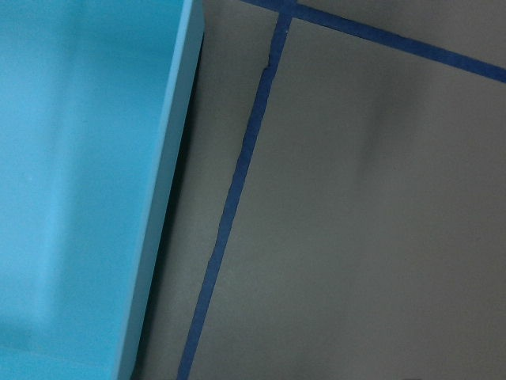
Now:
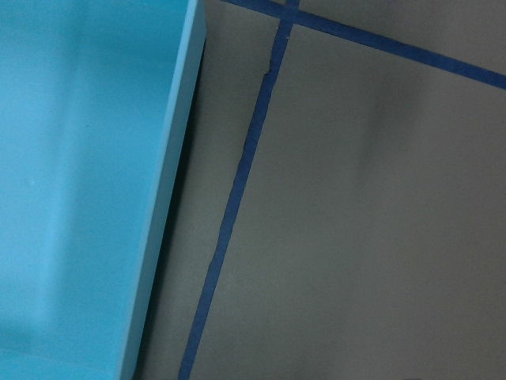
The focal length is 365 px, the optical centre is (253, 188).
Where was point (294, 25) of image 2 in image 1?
[293, 19]
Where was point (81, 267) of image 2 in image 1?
[79, 263]
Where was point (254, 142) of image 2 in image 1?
[254, 137]
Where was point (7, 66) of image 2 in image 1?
[5, 61]
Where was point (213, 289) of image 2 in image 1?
[213, 285]
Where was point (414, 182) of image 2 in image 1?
[415, 177]
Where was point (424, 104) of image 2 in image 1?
[425, 99]
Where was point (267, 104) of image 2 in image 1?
[266, 99]
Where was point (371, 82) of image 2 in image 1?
[372, 76]
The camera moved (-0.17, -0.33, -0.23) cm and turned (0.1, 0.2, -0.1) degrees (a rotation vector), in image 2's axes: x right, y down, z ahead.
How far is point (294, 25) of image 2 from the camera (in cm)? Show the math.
In image 1: (293, 19)
Lens distortion: small
Corrected for the turn = (293, 19) rotated by (-0.1, -0.2, 0.1) degrees = (292, 20)
Shift in y = 20 - 25 = -5 px, too small to triangulate
Depth ≈ 28.1 cm
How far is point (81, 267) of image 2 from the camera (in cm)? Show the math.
In image 1: (79, 263)
Lens distortion: small
Corrected for the turn = (79, 263) rotated by (-0.1, -0.2, 0.1) degrees = (77, 263)
Shift in x = 77 - 81 = -4 px, too small to triangulate
Depth ≈ 30.7 cm
